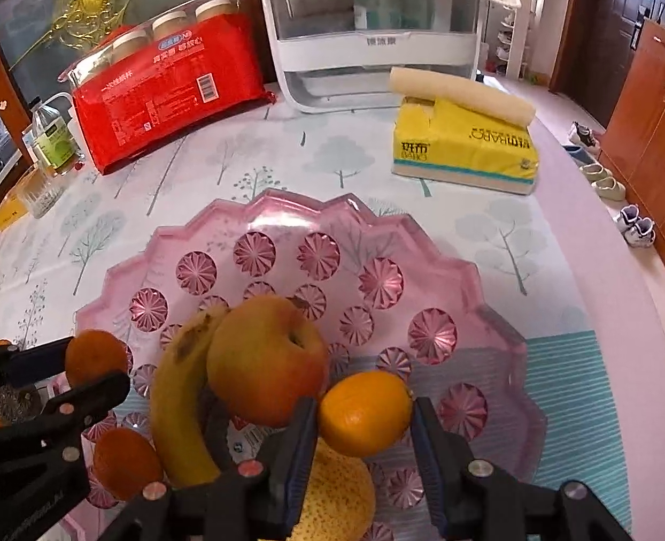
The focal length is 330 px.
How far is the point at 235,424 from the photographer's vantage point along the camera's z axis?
0.184m

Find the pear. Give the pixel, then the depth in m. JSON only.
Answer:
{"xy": [325, 515], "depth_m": 0.101}

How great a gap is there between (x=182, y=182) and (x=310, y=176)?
16.5 cm

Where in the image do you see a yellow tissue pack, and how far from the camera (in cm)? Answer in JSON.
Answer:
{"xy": [464, 146], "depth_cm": 25.7}

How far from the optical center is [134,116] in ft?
1.247

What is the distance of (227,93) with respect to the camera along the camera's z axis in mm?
410

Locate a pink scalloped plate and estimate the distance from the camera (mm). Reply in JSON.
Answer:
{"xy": [267, 205], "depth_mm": 205}

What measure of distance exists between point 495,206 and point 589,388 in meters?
0.179

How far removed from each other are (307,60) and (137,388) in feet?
1.202

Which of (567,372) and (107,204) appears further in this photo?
(107,204)

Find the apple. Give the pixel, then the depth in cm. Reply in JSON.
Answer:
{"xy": [267, 360], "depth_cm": 14.3}

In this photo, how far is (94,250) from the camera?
32.2cm

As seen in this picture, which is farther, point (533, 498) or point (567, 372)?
point (567, 372)

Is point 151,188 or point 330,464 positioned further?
point 151,188

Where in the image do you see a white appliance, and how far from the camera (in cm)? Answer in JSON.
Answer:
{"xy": [373, 39], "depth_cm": 30.2}

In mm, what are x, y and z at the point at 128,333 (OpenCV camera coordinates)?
(-141, 37, 190)

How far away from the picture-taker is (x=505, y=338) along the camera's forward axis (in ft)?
0.431

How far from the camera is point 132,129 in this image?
388mm

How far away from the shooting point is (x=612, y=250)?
231mm

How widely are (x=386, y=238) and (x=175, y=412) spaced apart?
15.6 cm

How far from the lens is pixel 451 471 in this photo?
0.222ft

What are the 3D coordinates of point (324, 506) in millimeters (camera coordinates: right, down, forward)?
(-5, 91, 103)
